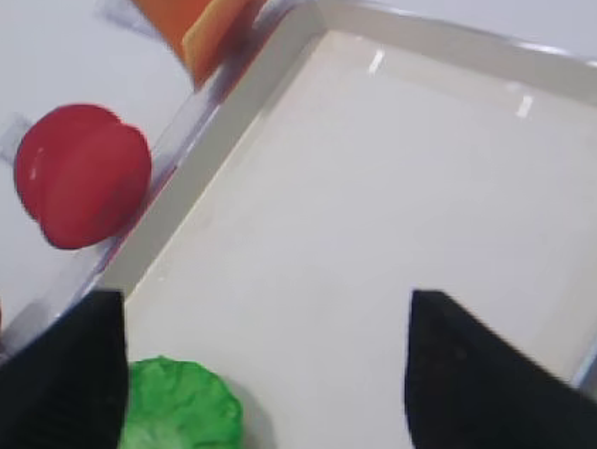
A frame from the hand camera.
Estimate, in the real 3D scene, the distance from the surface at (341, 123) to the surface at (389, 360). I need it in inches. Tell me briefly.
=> I'd say 5.8 in.
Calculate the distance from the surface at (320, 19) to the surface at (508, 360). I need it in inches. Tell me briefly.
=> That's roughly 15.4 in.
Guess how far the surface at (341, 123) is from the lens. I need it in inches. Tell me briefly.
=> 16.4 in or so.
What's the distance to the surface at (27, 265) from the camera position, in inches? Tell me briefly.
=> It's about 18.9 in away.
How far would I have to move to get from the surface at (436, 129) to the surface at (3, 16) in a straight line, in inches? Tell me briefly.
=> I get 17.6 in.
